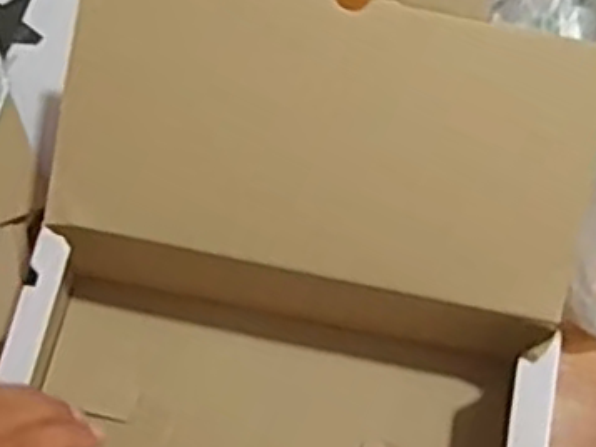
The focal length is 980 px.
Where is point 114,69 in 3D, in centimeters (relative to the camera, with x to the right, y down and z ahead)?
(-9.6, -8.1, 50.9)

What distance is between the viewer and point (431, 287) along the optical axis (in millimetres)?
495

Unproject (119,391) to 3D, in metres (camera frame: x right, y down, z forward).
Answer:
(-0.108, 0.102, 0.590)

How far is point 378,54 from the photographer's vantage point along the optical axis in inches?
19.71

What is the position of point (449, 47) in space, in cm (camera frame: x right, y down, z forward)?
(7.6, -8.8, 49.2)

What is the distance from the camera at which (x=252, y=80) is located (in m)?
0.509

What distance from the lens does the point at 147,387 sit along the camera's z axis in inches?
23.47

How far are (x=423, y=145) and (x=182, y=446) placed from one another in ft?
0.762

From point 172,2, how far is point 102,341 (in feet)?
0.721

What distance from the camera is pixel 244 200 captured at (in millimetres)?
514

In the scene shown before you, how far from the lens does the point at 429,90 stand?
0.496 meters

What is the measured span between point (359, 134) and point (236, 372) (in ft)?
0.627

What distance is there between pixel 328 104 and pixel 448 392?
0.204 m

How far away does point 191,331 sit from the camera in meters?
0.622

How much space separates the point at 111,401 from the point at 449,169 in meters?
0.249

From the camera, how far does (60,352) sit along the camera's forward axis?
0.593 metres

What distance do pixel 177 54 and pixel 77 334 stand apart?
0.644 feet

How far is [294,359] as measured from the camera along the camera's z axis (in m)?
0.620
